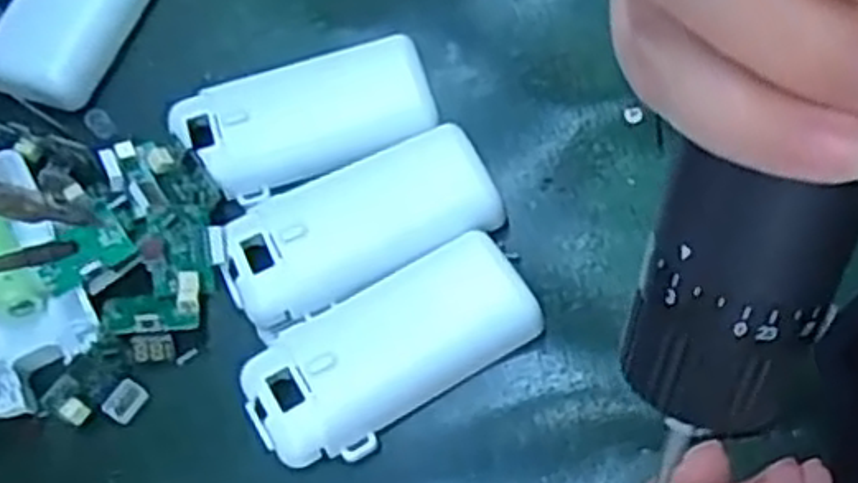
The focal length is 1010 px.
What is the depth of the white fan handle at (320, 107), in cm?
36.1
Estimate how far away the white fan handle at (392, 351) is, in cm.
32.4
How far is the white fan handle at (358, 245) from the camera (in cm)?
34.3
